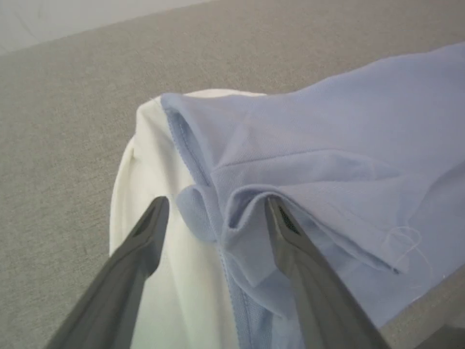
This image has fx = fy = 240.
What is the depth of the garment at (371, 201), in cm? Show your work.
Real span ≈ 19.2 cm
Edge pixels: (347, 72), (392, 312)
Span in pixels = √((392 − 347)² + (312 − 72)²) = 244 px
Distance = focal length × real span / span in pixels = 240 × 19.2 / 244 = 18.9 cm
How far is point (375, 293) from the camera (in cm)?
14.4
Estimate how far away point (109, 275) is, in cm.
6.5
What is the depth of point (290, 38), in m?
0.276
